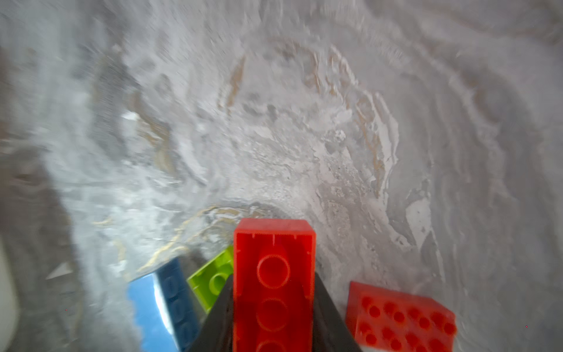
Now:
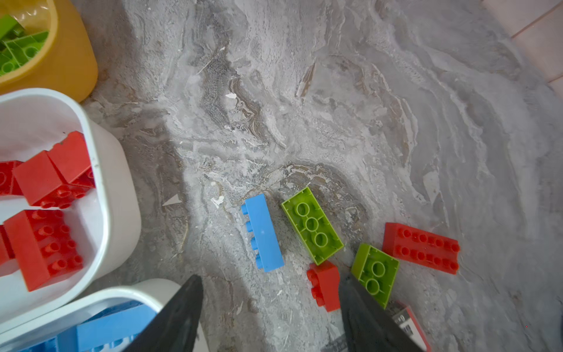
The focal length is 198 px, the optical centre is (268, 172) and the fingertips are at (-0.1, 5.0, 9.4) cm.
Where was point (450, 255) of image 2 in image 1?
[439, 334]
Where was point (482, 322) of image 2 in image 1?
out of view
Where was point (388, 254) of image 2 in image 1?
[350, 331]
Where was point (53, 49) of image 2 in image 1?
out of view
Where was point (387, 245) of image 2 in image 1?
[350, 316]
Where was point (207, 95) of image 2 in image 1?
[98, 119]
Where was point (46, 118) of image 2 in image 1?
out of view
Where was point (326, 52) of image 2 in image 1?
[262, 34]
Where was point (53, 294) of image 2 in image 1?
out of view
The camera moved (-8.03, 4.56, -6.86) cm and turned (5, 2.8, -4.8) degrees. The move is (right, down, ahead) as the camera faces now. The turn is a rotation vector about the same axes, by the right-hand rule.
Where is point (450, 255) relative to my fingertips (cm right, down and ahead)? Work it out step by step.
Same point in image 1: (439, 334)
Lens distortion: small
With the camera's turn undone = (439, 334) rotated by (-5, -2.8, 4.8) degrees = (421, 372)
Shift in y = 372 - 255 = 117 px
Pixels from centre = 372 - 172 = 200 px
Depth = (focal length · move down - pixels from centre · move ahead) / shift = (198 · 4.56 - 200 · (-6.86)) / 117 = (902.88 - (-1372)) / 117 = 2274.88 / 117 = 19.4 cm
Right of the camera ≈ 18.0 cm
Down from the camera ≈ 7.7 cm
From the fingertips = (right, down, depth) - fingertips = (18.0, 7.7, 19.4) - (-0.1, 5.0, 9.4) = (18.1, 2.7, 10.0) cm
Would the fingertips close on that exact spot? no
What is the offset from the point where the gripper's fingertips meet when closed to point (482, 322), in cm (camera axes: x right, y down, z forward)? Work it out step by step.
Same point in image 1: out of view, so can't triangulate
Depth by eye ≈ 20.4 cm
Right of the camera ≈ 22.3 cm
Down from the camera ≈ 14.6 cm
From the fingertips = (right, down, depth) - fingertips = (22.3, 14.6, 20.4) - (-0.1, 5.0, 9.4) = (22.4, 9.6, 11.0) cm
Would the fingertips close on that exact spot? no
